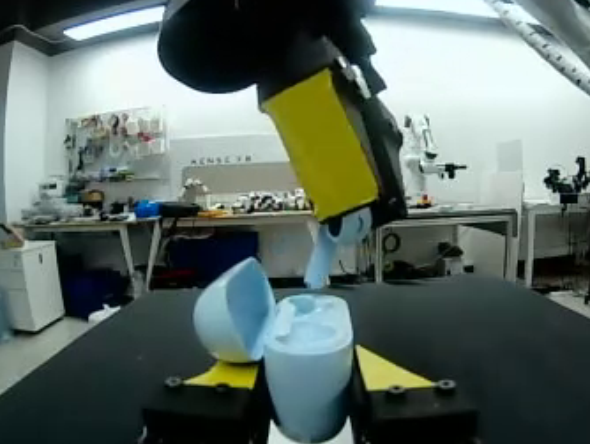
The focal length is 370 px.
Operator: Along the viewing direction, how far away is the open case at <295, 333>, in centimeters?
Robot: The depth is 9.2 cm.
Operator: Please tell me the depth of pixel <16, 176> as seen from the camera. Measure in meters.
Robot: Somewhere near 2.760 m.
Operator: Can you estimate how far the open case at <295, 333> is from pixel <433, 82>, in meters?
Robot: 3.369 m
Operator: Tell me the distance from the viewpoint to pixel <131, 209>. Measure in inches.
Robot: I'd estimate 118.1 in.
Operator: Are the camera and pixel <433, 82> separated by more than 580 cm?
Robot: No
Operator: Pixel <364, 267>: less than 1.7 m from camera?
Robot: No
